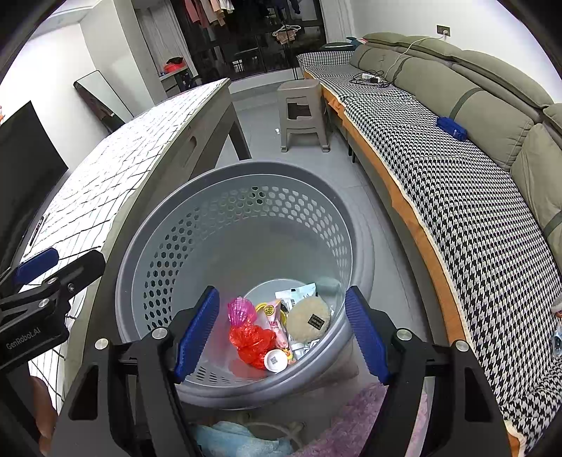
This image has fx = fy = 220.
How far is the pink ribbed cup at (241, 311) from where the picture was taken in mm? A rough figure will do. Reply in plain English.
The depth at the pink ribbed cup at (241, 311) is 369 millimeters.
How far are the red crumpled wrapper at (251, 339) and the grey perforated basket at (148, 260) from each other in mm? A rough figure will do. Reply in plain English.
The direct distance between the red crumpled wrapper at (251, 339) and the grey perforated basket at (148, 260) works out to 198 millimeters.
The small white lid at (275, 359) is how far from the camera in mm? A rough figure will do. Reply in plain English.
The depth at the small white lid at (275, 359) is 318 millimeters.
Camera-to-point (181, 100) range in mm? A rough figure will do. Reply in plain English.
By my estimate, point (181, 100) is 606 millimeters from the camera.
Which is more close to camera, the red crumpled wrapper at (251, 339) or point (201, 385)? Reply in plain English.
Of the red crumpled wrapper at (251, 339) and point (201, 385), the shallower in depth is point (201, 385).
